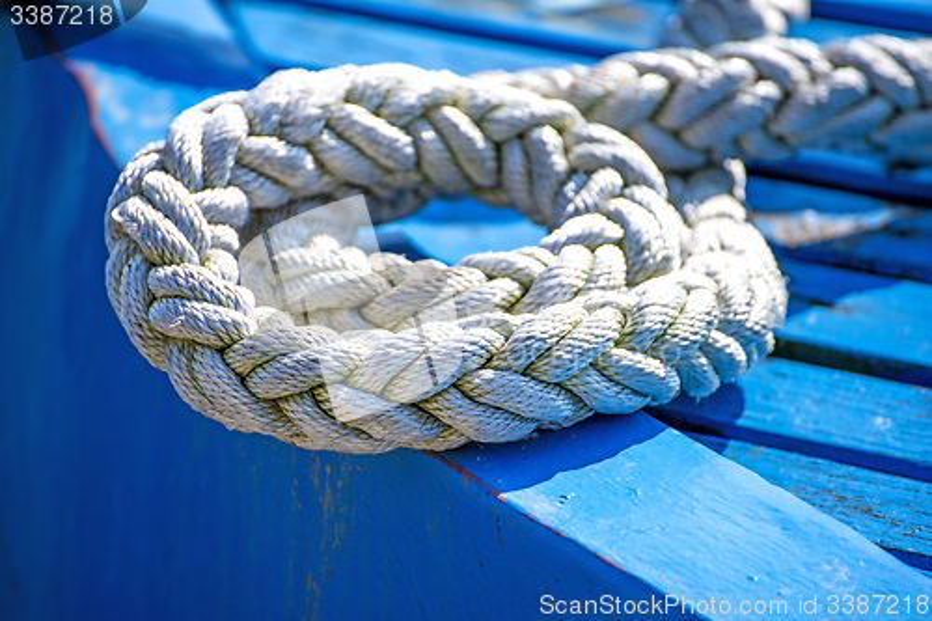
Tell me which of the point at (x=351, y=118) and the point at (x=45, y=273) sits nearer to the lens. The point at (x=351, y=118)
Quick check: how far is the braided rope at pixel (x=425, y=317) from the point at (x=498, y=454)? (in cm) About 7.3 centimeters
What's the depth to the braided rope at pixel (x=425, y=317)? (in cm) About 66.1 centimeters
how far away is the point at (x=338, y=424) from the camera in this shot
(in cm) About 62.4 centimeters
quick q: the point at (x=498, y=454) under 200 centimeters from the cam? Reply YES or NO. YES
